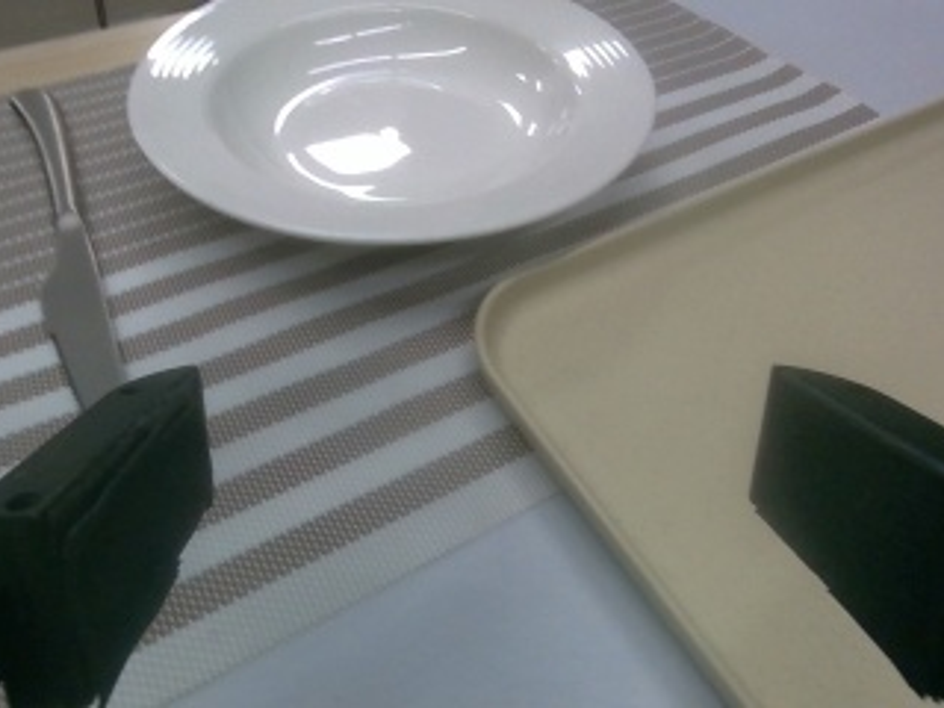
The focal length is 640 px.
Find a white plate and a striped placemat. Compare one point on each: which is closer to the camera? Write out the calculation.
White plate: at (411, 122), depth ~ 28.9 cm
Striped placemat: at (379, 464), depth ~ 19.0 cm
Depths: 19.0 < 28.9
Answer: striped placemat
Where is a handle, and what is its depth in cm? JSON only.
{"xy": [33, 107], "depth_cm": 29.5}
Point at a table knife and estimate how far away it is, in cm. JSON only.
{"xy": [72, 302], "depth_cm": 22.5}
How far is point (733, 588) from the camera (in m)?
0.169
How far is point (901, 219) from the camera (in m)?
0.260
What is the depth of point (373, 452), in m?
0.192
